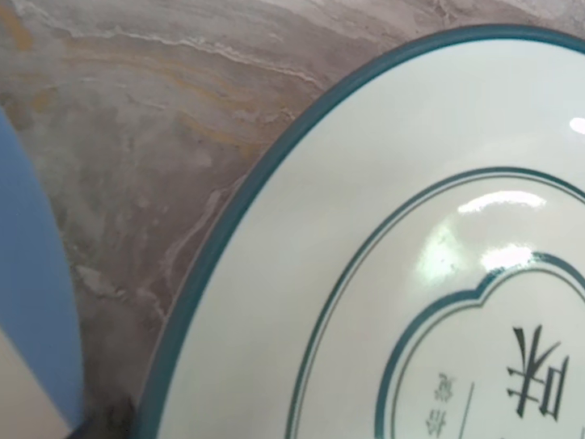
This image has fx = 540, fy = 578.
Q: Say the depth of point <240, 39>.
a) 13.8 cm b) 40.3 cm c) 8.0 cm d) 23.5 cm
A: a
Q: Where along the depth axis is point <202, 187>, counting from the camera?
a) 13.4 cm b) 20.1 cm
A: a
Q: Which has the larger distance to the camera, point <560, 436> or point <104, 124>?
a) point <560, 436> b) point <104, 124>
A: a
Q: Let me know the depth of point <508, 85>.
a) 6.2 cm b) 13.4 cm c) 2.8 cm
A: b
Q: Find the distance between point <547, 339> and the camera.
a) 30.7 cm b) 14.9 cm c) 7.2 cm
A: b
